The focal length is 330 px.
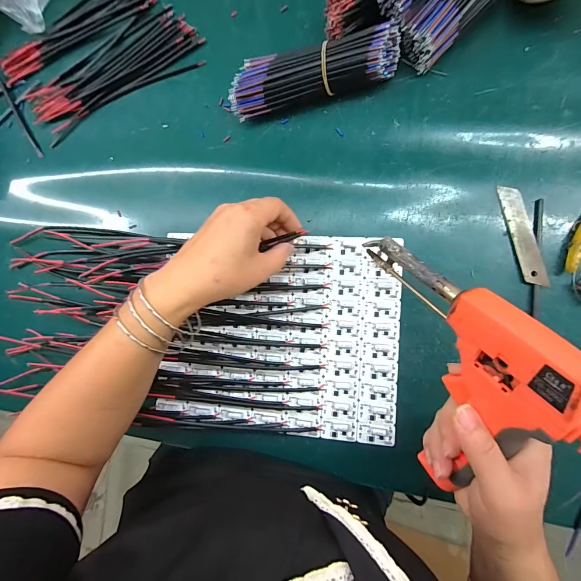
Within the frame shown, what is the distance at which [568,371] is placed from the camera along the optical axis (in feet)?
0.549

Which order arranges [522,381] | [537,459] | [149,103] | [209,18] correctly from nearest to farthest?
[522,381], [537,459], [149,103], [209,18]

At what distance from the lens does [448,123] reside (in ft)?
1.022

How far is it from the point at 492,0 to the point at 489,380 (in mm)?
320

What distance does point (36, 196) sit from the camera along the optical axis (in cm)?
38.2

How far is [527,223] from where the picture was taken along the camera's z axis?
29.5cm

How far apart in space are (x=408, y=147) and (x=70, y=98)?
0.372 meters

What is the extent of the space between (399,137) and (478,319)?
0.204 m

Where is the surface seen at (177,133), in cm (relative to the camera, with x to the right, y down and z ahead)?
(-12.3, -17.1, 35.8)

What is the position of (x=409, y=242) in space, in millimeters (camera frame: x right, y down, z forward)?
(114, -46, 315)

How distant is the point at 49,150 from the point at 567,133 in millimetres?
537

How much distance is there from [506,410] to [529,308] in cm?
14.2

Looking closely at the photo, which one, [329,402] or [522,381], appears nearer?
[522,381]

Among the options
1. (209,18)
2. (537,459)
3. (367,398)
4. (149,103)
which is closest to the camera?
(537,459)

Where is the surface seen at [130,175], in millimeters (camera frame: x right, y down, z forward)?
(-177, -127, 363)

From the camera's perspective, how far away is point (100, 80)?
0.374 metres

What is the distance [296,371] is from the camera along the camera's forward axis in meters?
0.330

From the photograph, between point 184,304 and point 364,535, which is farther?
point 184,304

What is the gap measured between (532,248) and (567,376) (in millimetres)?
169

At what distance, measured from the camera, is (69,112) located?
0.370 metres

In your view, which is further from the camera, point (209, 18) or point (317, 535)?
point (209, 18)

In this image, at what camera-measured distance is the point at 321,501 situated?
214 mm

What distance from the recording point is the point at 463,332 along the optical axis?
8.42 inches
